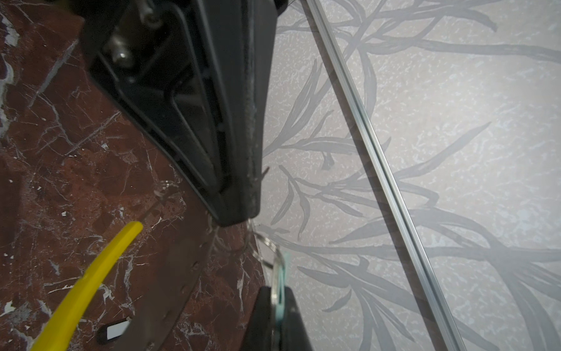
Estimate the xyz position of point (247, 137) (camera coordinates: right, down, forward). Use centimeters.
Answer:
(-1.1, -1.2, 7.1)

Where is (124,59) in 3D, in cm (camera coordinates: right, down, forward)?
(-5.6, -3.9, 7.4)

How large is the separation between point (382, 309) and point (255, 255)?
1.064ft

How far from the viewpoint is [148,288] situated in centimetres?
34.4

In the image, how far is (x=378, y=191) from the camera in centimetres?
52.4

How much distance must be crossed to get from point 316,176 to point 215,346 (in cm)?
42.8

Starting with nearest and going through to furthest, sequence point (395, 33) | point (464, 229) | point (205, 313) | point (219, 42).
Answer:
point (219, 42) < point (205, 313) < point (464, 229) < point (395, 33)

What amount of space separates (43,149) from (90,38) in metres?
0.348

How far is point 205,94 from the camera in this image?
0.211 feet

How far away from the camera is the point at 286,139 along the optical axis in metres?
0.652

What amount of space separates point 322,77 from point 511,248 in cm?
53.7

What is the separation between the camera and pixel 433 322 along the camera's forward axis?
17.97 inches

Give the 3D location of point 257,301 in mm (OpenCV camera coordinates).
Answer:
(-9, 45, 80)

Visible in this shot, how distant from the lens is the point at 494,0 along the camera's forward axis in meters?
0.448

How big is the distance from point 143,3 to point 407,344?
0.653 meters

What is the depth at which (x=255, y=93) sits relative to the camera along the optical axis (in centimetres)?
7.3

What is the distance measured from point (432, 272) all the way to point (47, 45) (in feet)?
2.607

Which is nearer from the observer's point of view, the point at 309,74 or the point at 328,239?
the point at 328,239

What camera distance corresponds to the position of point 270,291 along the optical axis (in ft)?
0.283

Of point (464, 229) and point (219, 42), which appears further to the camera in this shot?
point (464, 229)

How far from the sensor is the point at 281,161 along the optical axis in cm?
65.4

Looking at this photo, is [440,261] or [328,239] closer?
[440,261]

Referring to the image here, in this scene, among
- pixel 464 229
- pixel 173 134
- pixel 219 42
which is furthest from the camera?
pixel 464 229
